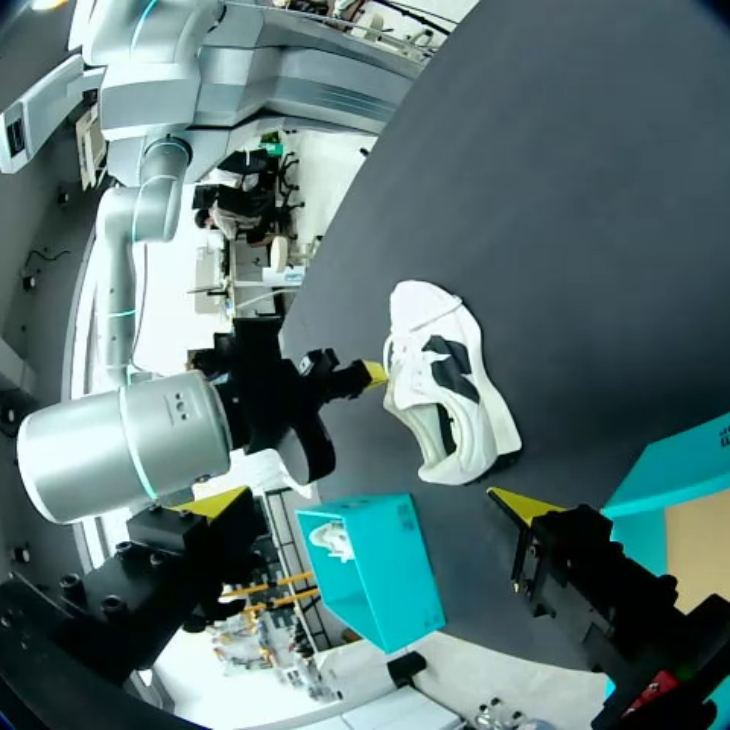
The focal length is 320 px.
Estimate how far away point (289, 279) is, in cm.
299.9
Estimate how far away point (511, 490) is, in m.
0.364
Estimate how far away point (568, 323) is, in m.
0.285
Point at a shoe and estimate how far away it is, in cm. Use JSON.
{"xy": [441, 394], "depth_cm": 34.7}
